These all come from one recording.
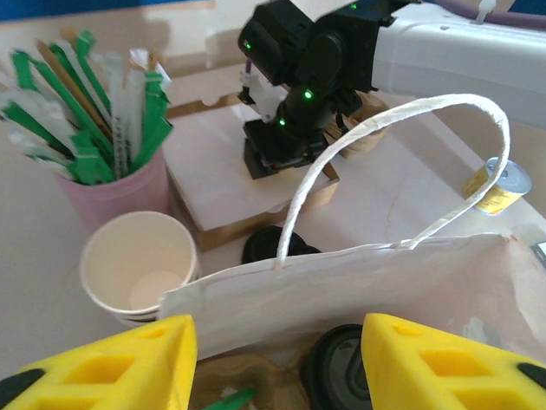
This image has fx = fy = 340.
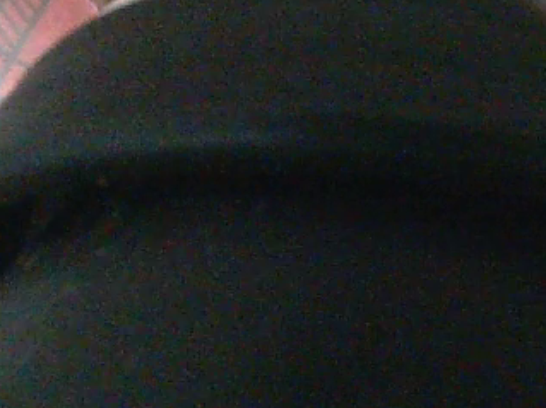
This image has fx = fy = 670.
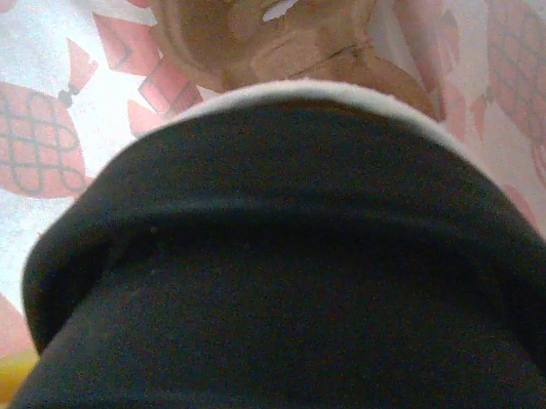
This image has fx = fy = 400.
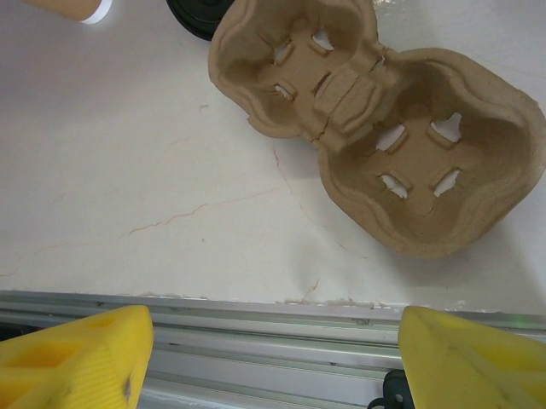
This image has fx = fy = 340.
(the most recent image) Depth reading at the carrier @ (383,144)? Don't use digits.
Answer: Twenty-three centimetres
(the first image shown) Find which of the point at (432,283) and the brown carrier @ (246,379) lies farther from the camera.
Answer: The brown carrier @ (246,379)
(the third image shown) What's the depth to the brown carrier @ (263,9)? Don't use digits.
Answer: Twenty-one centimetres
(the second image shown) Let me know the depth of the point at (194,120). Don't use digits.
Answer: Six centimetres
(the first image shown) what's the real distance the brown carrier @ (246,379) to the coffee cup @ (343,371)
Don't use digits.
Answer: Twelve centimetres
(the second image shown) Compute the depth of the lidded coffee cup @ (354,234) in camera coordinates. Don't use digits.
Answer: Six centimetres
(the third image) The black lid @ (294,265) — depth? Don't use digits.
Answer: Five centimetres
